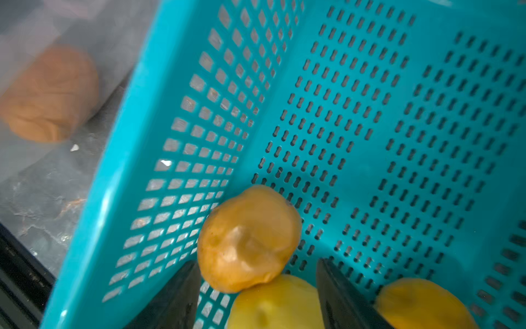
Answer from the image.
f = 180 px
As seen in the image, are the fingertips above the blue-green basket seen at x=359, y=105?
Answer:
No
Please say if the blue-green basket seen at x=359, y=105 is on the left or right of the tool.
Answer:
Right
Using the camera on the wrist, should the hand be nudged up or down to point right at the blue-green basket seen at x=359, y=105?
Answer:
Up
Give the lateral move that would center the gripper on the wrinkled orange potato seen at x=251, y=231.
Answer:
Left: 0.2 inches
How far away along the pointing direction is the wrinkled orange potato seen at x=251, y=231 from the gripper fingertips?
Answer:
1.1 inches
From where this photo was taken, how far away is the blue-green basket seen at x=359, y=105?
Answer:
6.2 inches
